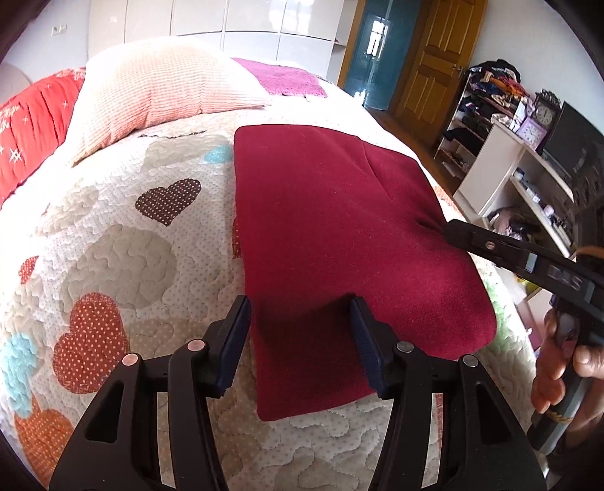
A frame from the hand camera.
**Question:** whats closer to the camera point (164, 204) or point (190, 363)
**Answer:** point (190, 363)

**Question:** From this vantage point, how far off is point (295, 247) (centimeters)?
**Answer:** about 14.4cm

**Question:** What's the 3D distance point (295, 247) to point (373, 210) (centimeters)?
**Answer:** about 7.2cm

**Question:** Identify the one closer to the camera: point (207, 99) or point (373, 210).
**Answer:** point (373, 210)

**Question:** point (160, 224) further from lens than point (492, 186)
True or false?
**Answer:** false

